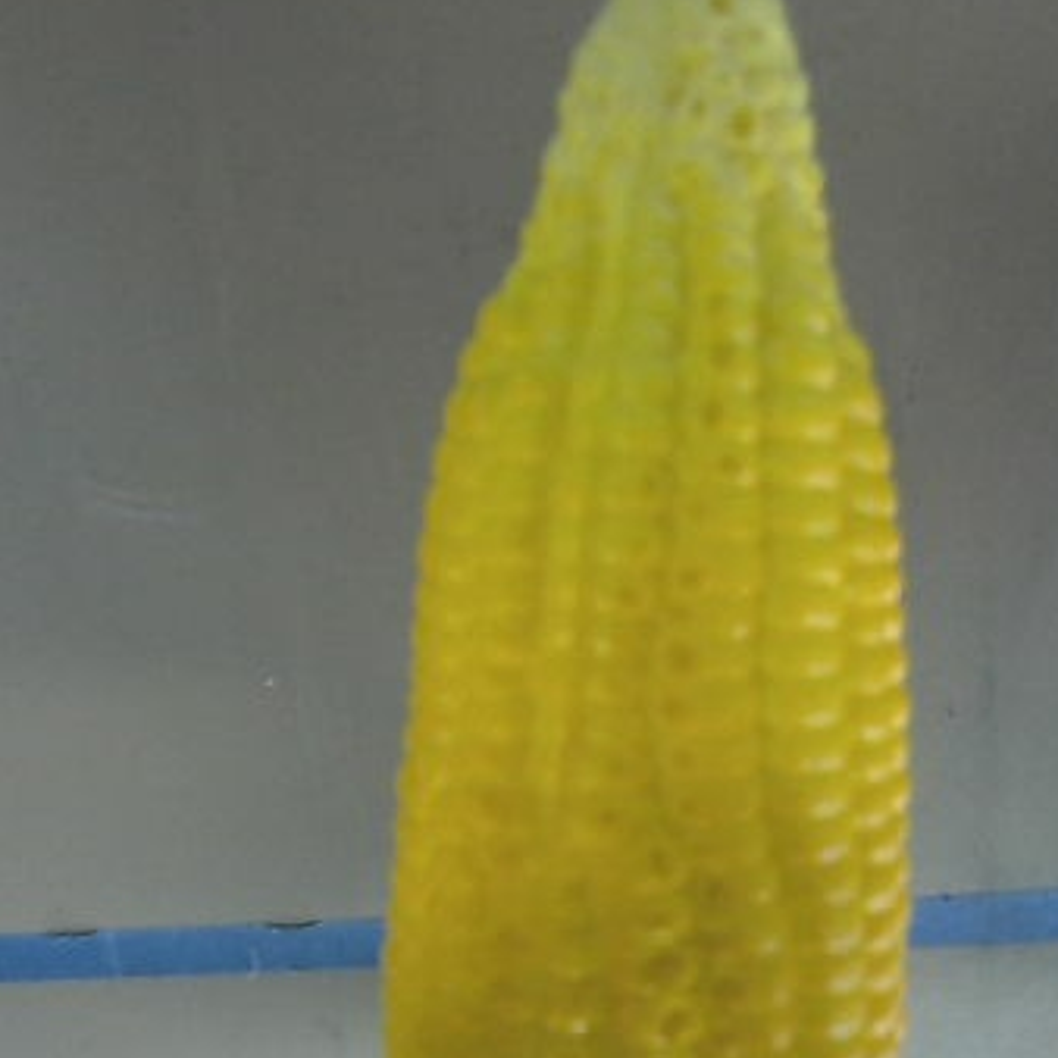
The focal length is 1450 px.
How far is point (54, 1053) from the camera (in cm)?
26.5
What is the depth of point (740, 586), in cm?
11.0
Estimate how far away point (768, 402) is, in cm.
11.1
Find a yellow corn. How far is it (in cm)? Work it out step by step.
Pixel: (655, 868)
Endpoints: (414, 688), (903, 688)
Size in pixels = 903 - 414 = 489 px
Physical size ≈ 3.9 cm
Distance = focal length × physical size / size in pixels = 1450 × 3.9 / 489 = 11.6 cm
